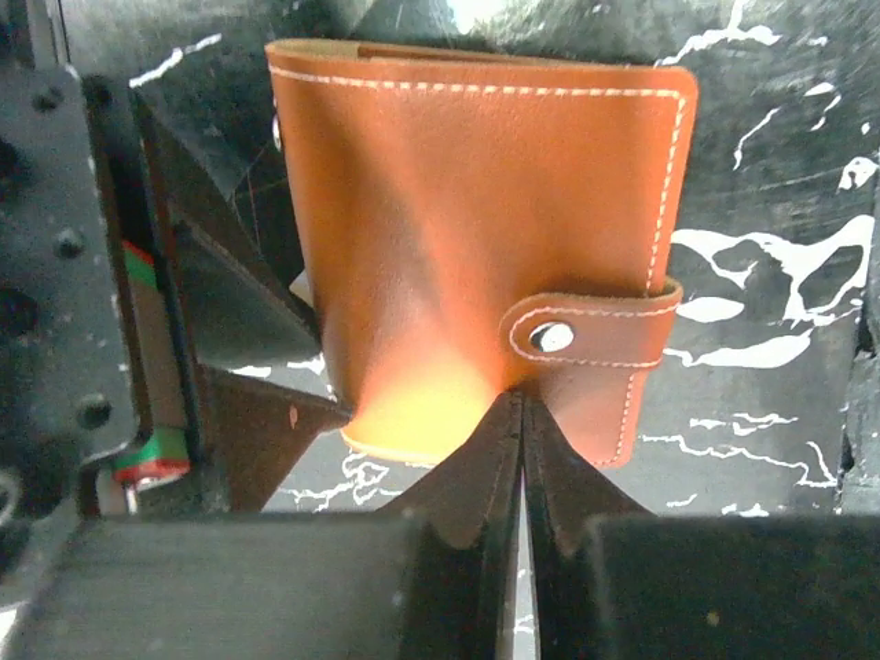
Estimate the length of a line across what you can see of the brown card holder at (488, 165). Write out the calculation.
Physical size ≈ 7.8 cm
Edge pixels: (301, 245), (664, 274)
Size in the image = √((664 - 301)² + (274 - 245)²) = 364 px
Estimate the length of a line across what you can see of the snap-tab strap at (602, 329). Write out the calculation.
Physical size ≈ 3.5 cm
Edge pixels: (508, 341), (673, 321)
Size in the image = √((673 - 508)² + (341 - 321)²) = 166 px
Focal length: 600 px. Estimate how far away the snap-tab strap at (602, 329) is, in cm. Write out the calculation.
Depth = focal length × physical size / size in the image = 600 × 3.5 / 166 = 12.7 cm
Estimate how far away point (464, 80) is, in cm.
10.4
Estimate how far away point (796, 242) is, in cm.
13.2
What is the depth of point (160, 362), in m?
0.077
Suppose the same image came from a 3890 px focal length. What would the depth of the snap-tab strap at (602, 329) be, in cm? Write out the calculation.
Depth = focal length × physical size / size in the image = 3890 × 3.5 / 166 = 82.0 cm
